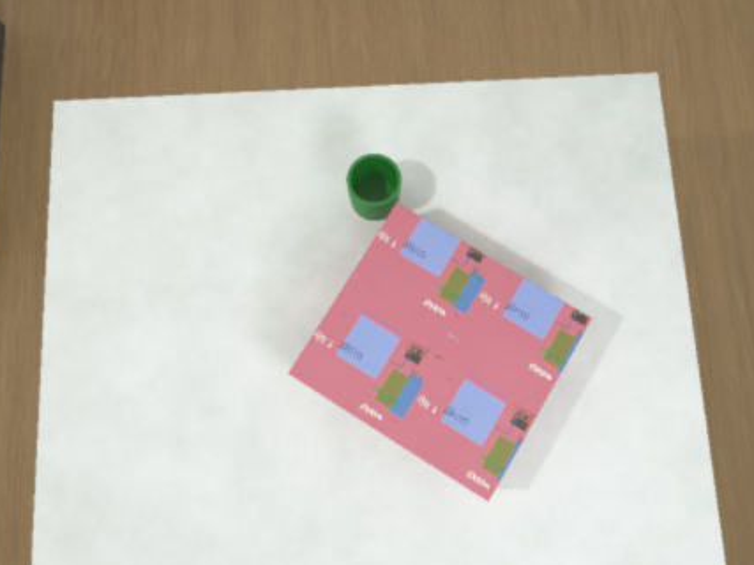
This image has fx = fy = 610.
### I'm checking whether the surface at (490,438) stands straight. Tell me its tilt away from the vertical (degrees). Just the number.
90

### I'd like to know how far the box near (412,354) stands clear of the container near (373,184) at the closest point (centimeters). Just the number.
0.8

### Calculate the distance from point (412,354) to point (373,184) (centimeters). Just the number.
21.0

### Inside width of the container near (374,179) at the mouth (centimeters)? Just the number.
4.9

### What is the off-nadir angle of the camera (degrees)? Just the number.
10

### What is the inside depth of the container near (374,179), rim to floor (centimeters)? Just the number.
5.9

